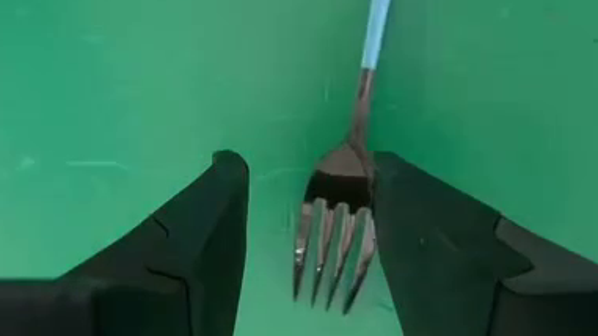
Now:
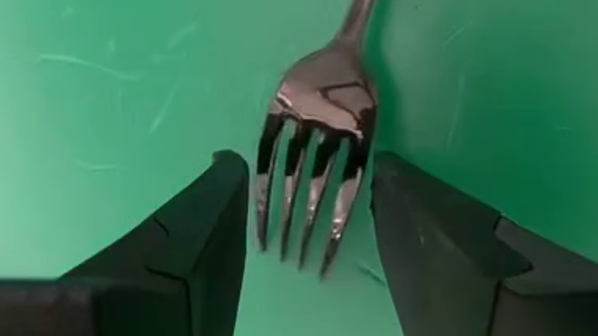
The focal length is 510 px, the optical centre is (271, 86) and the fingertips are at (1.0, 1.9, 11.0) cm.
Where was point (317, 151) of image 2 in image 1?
[340, 225]
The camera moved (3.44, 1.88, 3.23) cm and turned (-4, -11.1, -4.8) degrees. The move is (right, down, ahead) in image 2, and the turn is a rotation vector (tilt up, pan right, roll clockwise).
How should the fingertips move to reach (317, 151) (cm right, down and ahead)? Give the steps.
Same point in image 1: (340, 225)
Lens distortion: small
With the camera's turn undone = (340, 225) rotated by (4, 11.1, 4.8) degrees = (431, 202)
Disparity in x = 431 − 317 = 114 px
Pixels from centre = 431 − 271 = 160 px
Depth = (focal length × move right − pixels from centre × move ahead) ÷ disparity = (510 × 3.44 − 160 × 3.23) ÷ 114 = (1754.4 − 516.8) ÷ 114 = 1237.6 ÷ 114 = 10.9 cm
Right of the camera = (x − centre x) × depth ÷ focal length = (317 − 271) × 10.9 ÷ 510 = 1.0 cm
Down from the camera = (y − centre y) × depth ÷ focal length = (151 − 86) × 10.9 ÷ 510 = 1.4 cm
Offset = (right, down, depth) − fingertips = (1.0, 1.4, 10.9) − (1.0, 1.9, 11.0) = (0.0, -0.5, -0.1) cm
Between the fingers? yes
